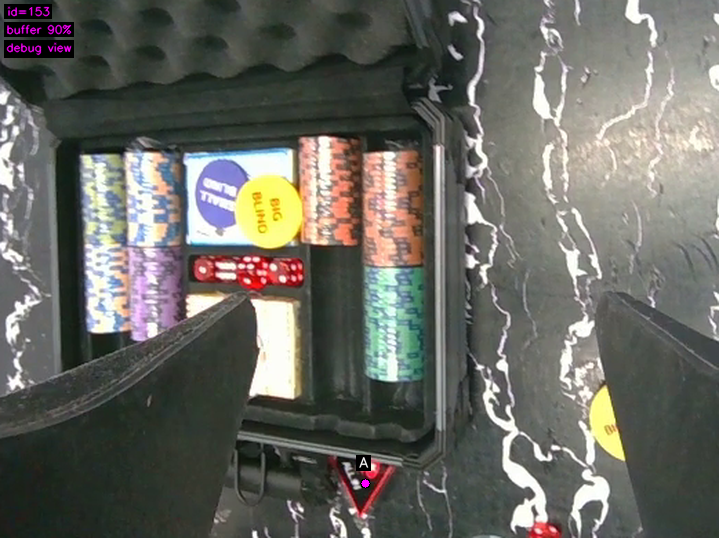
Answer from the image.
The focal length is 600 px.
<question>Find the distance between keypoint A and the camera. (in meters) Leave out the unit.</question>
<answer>0.411</answer>
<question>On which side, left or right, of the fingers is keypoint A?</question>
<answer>left</answer>
